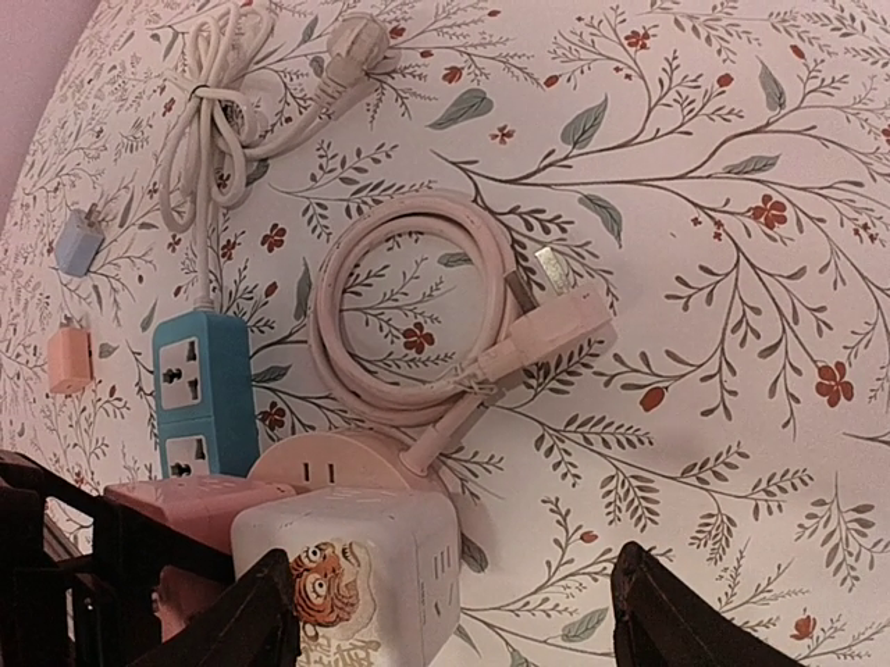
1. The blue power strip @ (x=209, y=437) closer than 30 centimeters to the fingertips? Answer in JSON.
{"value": true}
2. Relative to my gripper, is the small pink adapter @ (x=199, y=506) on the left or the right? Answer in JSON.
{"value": "left"}
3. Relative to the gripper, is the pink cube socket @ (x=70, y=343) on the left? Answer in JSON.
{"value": true}
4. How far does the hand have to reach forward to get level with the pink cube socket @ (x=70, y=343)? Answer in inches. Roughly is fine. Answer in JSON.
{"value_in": 8}
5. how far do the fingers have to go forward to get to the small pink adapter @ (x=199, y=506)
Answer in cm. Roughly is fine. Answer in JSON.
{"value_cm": 3}
